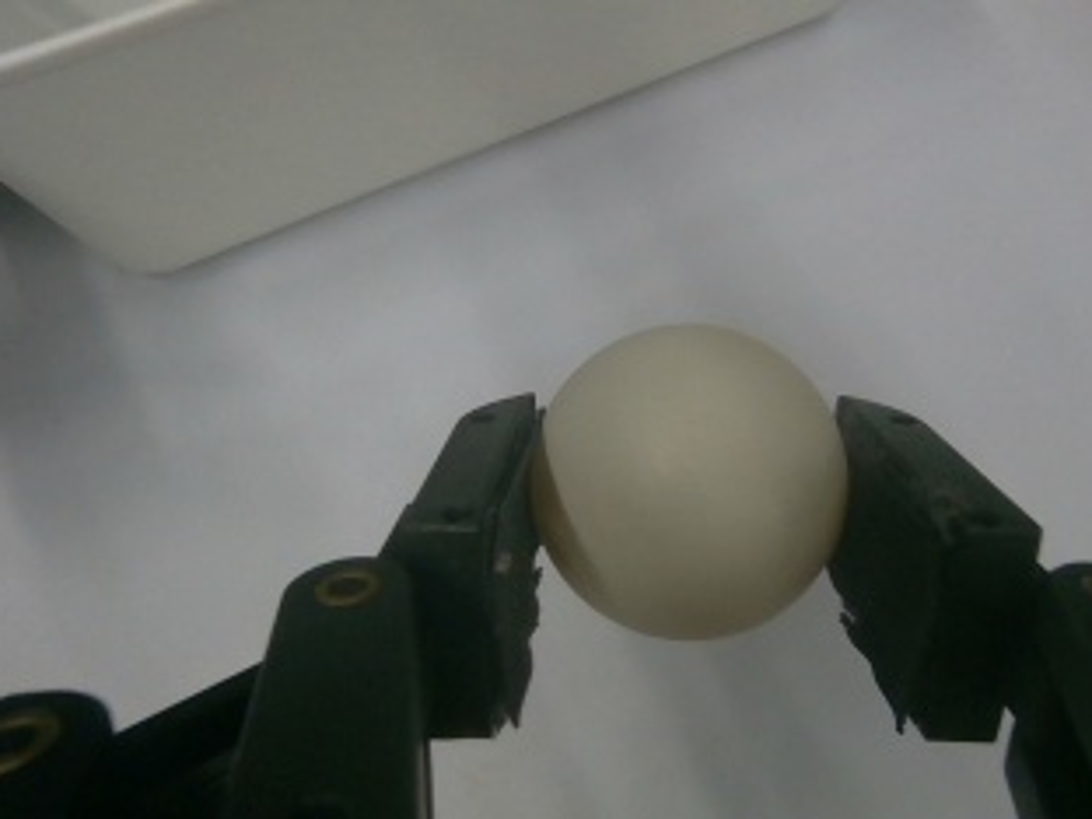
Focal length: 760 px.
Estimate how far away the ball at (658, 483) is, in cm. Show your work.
Real size ≈ 3.2 cm
Endpoints: (537, 483), (845, 483)
Size in the image = 845 - 537 = 308 px
Distance from the camera = focal length × real size / size in the image = 760 × 3.2 / 308 = 7.9 cm
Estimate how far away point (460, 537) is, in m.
0.06
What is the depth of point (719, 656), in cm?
21.6
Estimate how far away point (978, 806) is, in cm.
21.2
